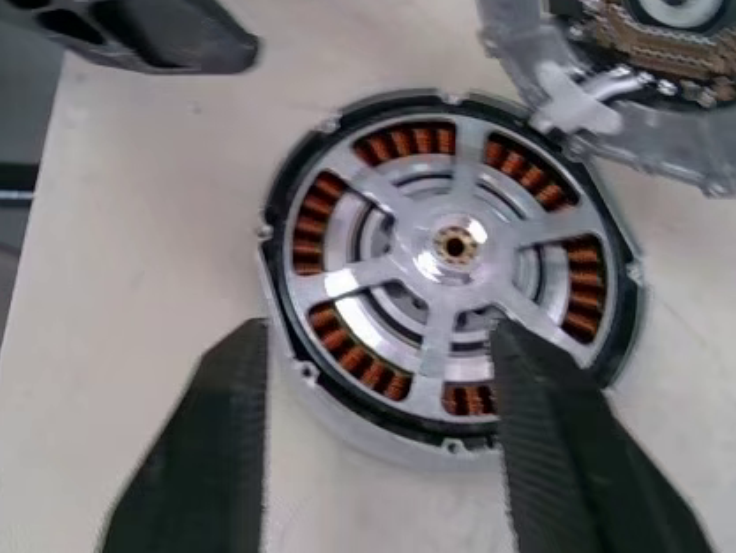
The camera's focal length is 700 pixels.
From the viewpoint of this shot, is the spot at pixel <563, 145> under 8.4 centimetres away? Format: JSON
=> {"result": false}
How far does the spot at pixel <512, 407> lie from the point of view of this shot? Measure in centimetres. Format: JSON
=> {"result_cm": 9.3}
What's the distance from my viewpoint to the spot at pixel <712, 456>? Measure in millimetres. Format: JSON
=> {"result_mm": 174}
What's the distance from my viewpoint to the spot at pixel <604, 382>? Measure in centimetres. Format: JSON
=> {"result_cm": 15.6}
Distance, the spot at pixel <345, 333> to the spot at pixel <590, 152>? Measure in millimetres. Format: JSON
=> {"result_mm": 74}
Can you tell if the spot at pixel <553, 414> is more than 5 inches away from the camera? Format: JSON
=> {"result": false}
